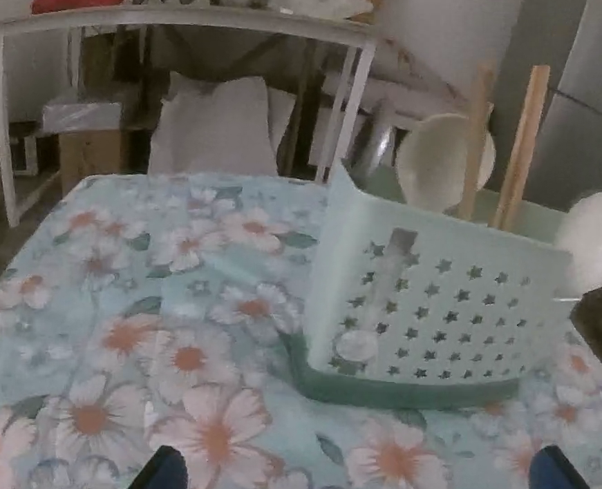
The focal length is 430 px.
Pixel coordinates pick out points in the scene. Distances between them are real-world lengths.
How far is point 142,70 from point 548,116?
6.329 ft

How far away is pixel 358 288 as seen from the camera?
0.724 ft

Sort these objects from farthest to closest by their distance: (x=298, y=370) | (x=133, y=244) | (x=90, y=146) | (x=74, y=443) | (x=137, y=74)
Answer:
(x=137, y=74) > (x=90, y=146) > (x=133, y=244) > (x=298, y=370) > (x=74, y=443)

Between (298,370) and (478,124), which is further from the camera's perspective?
(298,370)

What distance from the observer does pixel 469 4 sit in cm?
194.0

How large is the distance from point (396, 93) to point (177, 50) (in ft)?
3.471

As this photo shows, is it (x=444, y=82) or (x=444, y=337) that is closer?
(x=444, y=337)

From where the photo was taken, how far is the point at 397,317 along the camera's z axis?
0.229 metres

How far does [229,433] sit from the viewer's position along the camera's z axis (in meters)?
0.215

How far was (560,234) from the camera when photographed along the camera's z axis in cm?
26.1

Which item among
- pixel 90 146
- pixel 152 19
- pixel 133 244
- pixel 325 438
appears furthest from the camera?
pixel 90 146

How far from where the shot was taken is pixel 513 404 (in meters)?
0.275

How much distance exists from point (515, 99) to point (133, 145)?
1.796 metres

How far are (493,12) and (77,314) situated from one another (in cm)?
247.3

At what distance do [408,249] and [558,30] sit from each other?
2.084m

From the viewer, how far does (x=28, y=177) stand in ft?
5.214

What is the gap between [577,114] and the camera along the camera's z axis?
1644 millimetres

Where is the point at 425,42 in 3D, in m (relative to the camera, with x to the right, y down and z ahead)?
(0.621, -1.130, 2.060)

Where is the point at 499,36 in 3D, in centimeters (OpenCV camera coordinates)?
(104.6, -124.2, 202.3)

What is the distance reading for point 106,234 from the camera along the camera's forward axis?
0.376 metres

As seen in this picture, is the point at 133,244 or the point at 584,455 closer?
the point at 584,455

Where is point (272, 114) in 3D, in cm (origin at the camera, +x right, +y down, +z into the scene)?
(-12.0, -52.0, 164.2)

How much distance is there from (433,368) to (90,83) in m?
1.929
